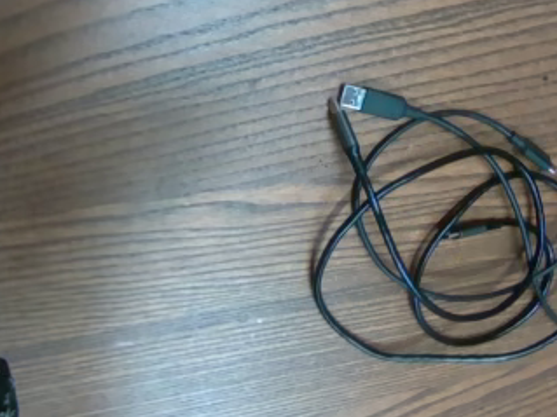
which is nearer, the point at (292, 407) or the point at (236, 211)
Reply in plain English. Answer: The point at (236, 211) is closest.
The point at (318, 369) — depth? Reply in plain English. Answer: Depth: 36.9 centimetres.
i need the depth for the point at (510, 140)
Reply in plain English. Answer: Somewhere near 35.1 centimetres.
Looking at this photo, what's the depth of the point at (381, 124)? Reply in plain English. Answer: 32.8 centimetres.
